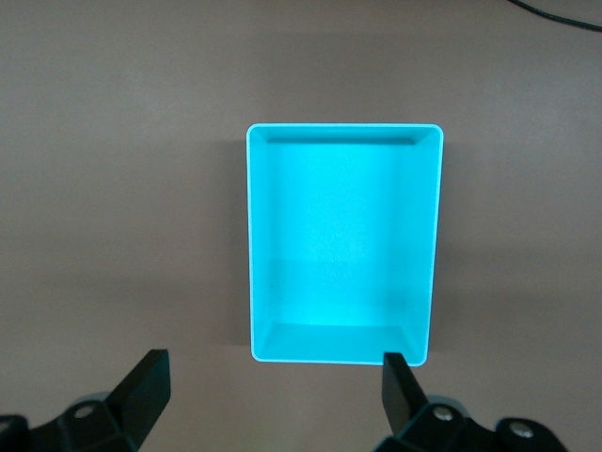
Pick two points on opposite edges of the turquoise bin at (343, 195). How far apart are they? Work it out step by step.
Real size: about 24.5 cm
Edges: (249, 242), (434, 244)
Size in pixels = sqrt((434 - 249)^2 + (244 - 242)^2) = 185 px
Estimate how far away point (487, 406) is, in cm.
60.7
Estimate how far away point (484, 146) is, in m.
0.53
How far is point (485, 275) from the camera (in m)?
0.57
